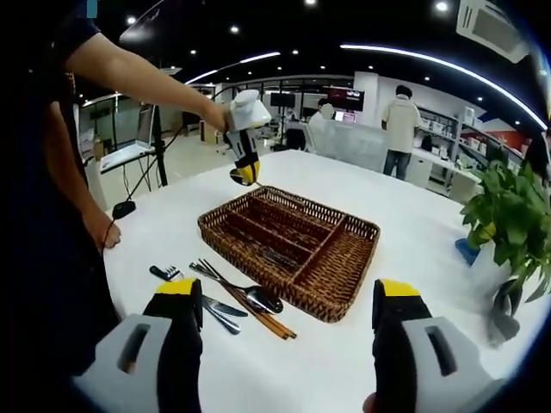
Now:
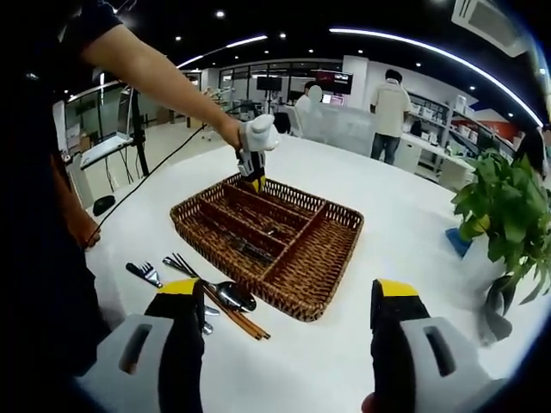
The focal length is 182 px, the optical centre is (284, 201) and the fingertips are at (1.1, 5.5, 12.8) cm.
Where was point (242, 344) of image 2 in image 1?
[269, 343]
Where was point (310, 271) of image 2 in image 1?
[332, 277]
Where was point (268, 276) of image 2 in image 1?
[295, 280]
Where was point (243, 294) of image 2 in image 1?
[270, 298]
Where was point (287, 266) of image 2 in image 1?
[312, 272]
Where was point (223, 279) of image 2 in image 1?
[251, 283]
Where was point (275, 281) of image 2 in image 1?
[301, 286]
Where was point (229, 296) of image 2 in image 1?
[257, 299]
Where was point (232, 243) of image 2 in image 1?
[258, 251]
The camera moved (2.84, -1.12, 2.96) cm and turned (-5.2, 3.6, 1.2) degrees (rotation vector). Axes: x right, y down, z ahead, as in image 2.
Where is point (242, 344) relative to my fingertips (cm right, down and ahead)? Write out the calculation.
Same point in image 1: (269, 343)
Lens distortion: too large to triangulate
Estimated depth: about 19.1 cm
Right of the camera: about -5.9 cm
Down from the camera: about 20.0 cm
From the fingertips = (right, down, depth) - fingertips = (-5.9, 20.0, 19.1) - (1.1, 5.5, 12.8) = (-7.0, 14.5, 6.3) cm
Between the fingers? no
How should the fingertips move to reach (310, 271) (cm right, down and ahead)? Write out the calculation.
Same point in image 1: (332, 277)
Lens distortion: too large to triangulate
Estimated depth: about 30.8 cm
Right of the camera: about 4.7 cm
Down from the camera: about 12.5 cm
From the fingertips = (right, down, depth) - fingertips = (4.7, 12.5, 30.8) - (1.1, 5.5, 12.8) = (3.6, 7.0, 18.0) cm
Between the fingers? no
